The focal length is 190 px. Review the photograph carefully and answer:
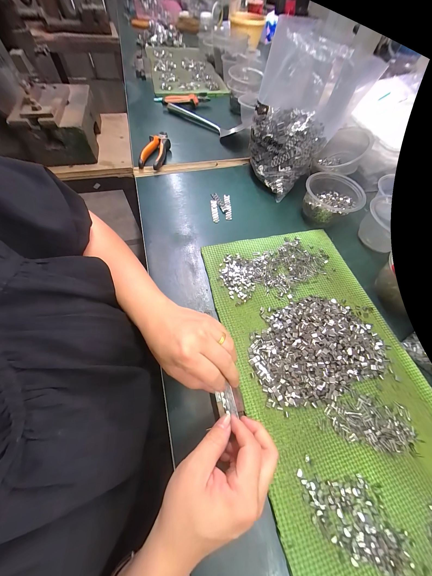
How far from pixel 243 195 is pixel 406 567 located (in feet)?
1.837

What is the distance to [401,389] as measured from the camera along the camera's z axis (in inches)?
10.62

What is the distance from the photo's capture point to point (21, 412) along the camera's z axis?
131 mm

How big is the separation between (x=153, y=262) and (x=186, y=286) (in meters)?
0.078

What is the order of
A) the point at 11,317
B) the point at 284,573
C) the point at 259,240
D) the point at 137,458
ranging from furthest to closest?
the point at 259,240
the point at 284,573
the point at 137,458
the point at 11,317

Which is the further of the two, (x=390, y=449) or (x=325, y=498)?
(x=390, y=449)

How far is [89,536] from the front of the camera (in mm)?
134

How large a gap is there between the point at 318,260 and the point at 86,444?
393 millimetres

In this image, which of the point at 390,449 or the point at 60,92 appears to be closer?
the point at 390,449

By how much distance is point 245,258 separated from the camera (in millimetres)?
347

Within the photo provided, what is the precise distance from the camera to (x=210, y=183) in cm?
45.4

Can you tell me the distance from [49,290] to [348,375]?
35.2cm

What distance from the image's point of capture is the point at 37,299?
0.159 meters

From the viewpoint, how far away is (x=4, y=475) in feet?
0.385

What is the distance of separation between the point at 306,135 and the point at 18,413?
21.70 inches

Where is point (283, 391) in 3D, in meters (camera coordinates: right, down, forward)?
(0.086, 0.131, 0.246)

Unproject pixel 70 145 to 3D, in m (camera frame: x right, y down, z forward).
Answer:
(-0.337, -0.331, 0.451)

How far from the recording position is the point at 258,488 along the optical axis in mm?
166

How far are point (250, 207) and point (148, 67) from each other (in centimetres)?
103.9

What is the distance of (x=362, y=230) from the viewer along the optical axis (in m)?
0.419

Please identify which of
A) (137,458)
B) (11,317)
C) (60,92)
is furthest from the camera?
(60,92)

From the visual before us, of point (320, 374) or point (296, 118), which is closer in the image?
point (320, 374)

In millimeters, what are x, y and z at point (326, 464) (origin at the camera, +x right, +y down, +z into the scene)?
(126, 202, 222)
